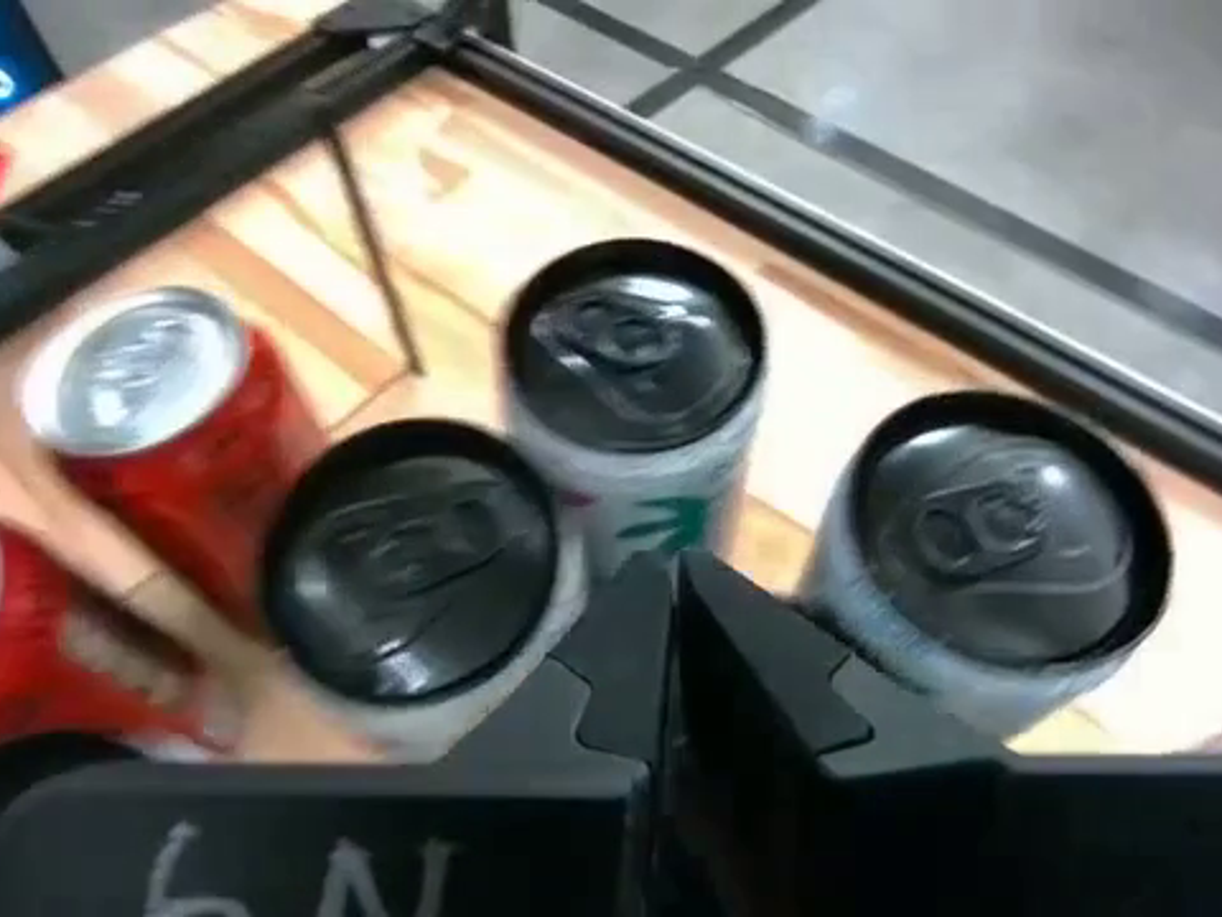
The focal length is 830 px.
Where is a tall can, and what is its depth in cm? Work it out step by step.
Position in the image: (637, 327)
Edge pixels: (505, 408), (759, 408)
Size in the image = 759 - 505 = 254 px
Real size ≈ 4.9 cm
Distance from the camera = focal length × real size / size in the image = 830 × 4.9 / 254 = 16.0 cm
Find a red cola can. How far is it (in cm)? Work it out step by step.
Position in the image: (166, 411)
Edge pixels: (124, 522), (274, 348)
Size in the image = √((274 - 124)² + (522 - 348)²) = 230 px
Real size ≈ 5.8 cm
Distance from the camera = focal length × real size / size in the image = 830 × 5.8 / 230 = 20.9 cm
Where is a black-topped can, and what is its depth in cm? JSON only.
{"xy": [986, 576], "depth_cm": 13.6}
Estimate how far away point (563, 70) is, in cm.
202.1
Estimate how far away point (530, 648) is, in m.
0.133
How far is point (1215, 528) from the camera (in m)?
0.353
